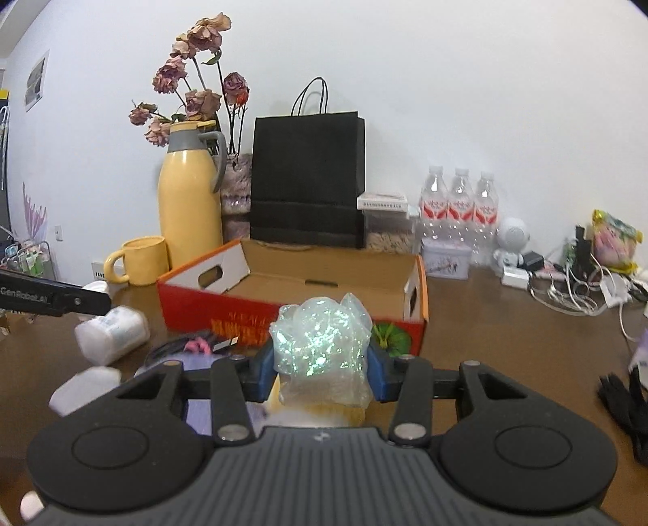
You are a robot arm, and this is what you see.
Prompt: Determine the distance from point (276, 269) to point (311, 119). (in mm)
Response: 329 mm

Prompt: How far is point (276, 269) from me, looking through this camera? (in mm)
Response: 547 mm

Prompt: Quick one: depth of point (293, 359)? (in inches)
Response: 4.6 in

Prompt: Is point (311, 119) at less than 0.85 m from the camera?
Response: yep

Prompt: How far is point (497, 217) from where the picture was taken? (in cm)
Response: 62.8 cm

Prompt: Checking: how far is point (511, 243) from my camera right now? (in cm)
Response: 58.5 cm

